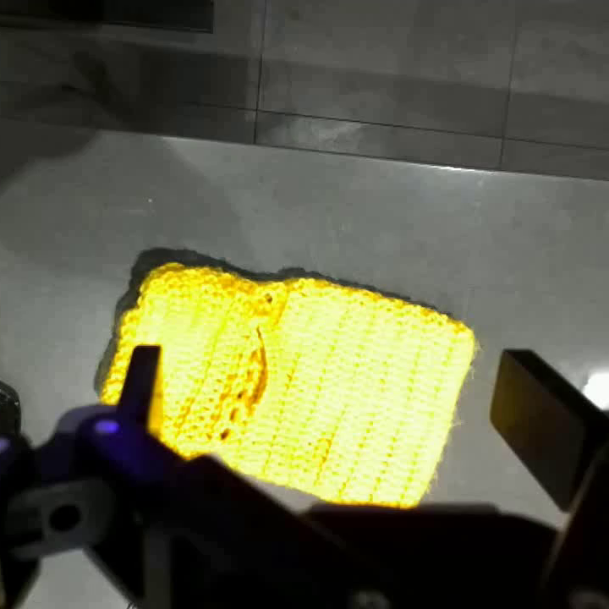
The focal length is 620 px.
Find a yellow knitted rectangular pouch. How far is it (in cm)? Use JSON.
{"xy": [313, 366], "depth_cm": 47.6}
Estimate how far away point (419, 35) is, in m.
1.379
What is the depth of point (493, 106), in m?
1.427
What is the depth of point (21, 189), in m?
0.445
